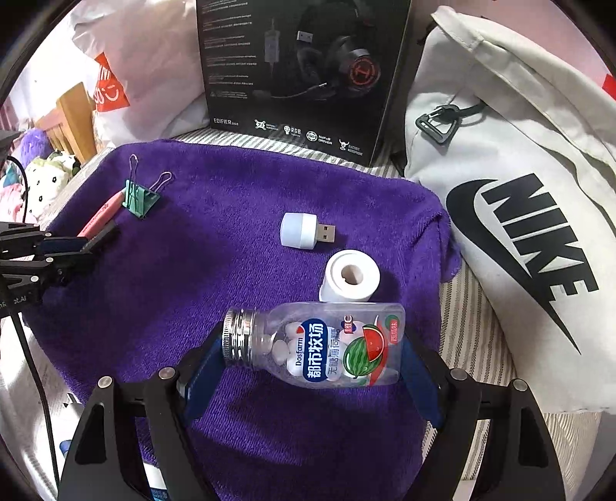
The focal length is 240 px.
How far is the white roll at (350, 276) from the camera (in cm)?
12.7
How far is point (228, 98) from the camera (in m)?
0.209
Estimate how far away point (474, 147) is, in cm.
12.3
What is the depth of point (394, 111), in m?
0.180
